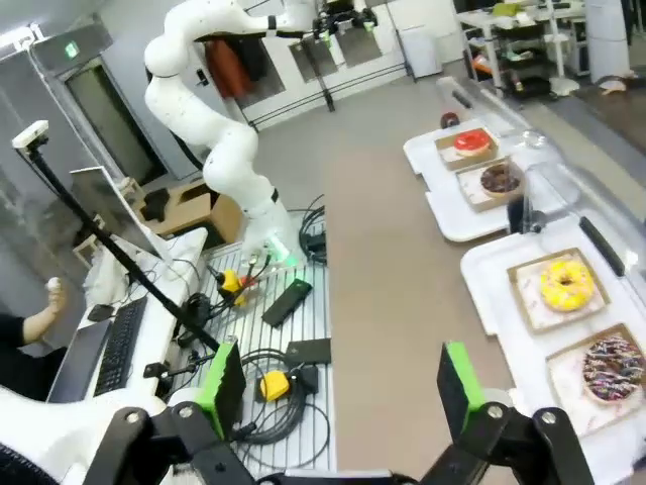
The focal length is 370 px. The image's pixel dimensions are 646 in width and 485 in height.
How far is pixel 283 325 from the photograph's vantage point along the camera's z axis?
92.1cm

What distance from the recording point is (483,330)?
0.532 metres

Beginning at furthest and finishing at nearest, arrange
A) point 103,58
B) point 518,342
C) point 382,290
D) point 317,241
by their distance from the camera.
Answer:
point 103,58, point 317,241, point 382,290, point 518,342

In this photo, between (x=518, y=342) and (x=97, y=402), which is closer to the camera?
(x=97, y=402)

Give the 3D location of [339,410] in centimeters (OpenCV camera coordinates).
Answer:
(2.5, 24.6, 53.4)

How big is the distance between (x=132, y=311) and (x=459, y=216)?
3.420ft

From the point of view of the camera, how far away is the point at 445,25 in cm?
361.7

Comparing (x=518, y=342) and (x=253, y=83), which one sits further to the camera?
(x=253, y=83)

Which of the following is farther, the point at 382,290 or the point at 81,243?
the point at 81,243

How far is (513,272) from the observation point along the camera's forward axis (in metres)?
0.551

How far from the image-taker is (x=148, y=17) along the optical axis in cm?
326.7

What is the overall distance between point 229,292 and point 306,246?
264 mm

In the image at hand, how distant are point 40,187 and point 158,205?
144.2 centimetres

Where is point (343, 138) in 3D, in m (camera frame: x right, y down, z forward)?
(0.187, -1.074, 3.336)

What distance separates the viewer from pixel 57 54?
266.7 cm

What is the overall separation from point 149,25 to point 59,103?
1.389m

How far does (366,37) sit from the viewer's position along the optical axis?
12.338 ft

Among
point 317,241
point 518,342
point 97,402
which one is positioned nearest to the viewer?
point 97,402

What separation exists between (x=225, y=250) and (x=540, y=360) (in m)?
1.015

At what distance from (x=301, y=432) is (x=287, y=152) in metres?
3.291

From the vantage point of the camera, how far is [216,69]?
3739 mm

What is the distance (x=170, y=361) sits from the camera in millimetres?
956

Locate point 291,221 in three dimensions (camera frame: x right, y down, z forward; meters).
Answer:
(-0.097, -0.092, 1.076)
